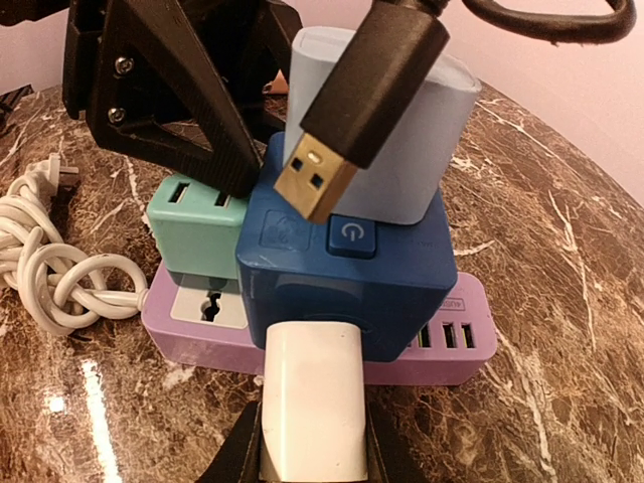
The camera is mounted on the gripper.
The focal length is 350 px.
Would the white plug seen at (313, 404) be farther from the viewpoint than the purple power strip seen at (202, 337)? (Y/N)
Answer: N.
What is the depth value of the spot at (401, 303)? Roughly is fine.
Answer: The range from the camera to the spot at (401, 303) is 9 centimeters.
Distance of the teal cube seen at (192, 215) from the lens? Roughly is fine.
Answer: From where the picture was taken, the teal cube seen at (192, 215) is about 11 centimeters away.
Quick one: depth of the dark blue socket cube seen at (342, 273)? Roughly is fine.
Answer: Measured from the camera, the dark blue socket cube seen at (342, 273) is 8 centimeters away.
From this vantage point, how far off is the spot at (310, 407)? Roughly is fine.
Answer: The picture puts the spot at (310, 407) at a depth of 8 centimeters.
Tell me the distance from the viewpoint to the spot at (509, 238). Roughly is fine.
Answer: Measured from the camera, the spot at (509, 238) is 23 centimeters away.
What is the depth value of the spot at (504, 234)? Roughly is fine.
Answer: The z-distance from the camera to the spot at (504, 234) is 23 centimeters.
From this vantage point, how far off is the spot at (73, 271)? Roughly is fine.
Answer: The estimated depth of the spot at (73, 271) from the camera is 15 centimeters.
